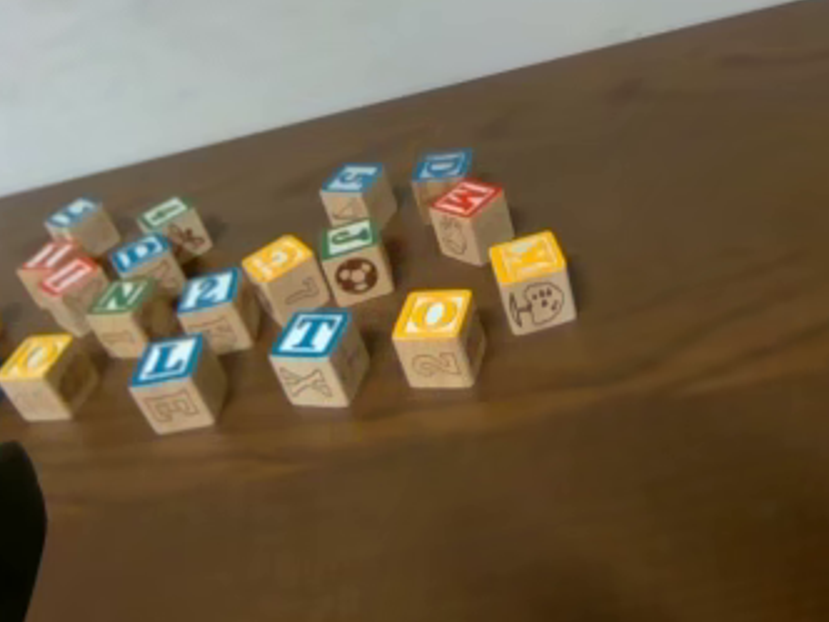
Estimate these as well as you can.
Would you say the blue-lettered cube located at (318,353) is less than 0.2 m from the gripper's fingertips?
nope
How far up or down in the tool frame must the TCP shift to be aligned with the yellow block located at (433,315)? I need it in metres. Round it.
down: 0.11
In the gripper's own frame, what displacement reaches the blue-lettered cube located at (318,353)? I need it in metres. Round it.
left: 0.05, down: 0.13, forward: 0.21
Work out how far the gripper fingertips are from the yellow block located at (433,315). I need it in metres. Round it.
0.25
